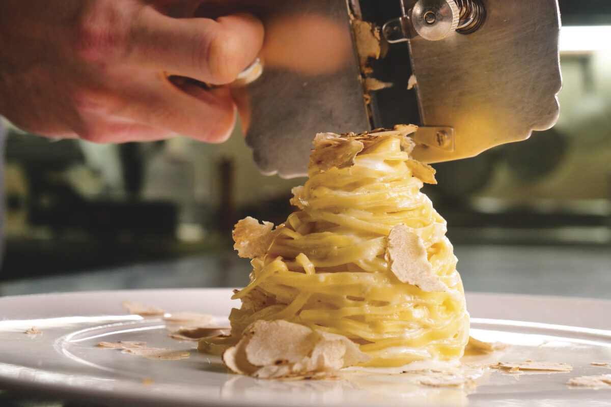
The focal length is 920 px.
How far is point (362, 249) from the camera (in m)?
0.310
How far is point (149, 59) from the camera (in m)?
0.404
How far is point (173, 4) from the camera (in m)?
0.409
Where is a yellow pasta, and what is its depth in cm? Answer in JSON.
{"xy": [357, 260], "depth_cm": 31.0}
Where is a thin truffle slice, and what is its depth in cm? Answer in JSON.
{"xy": [290, 351], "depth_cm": 27.6}
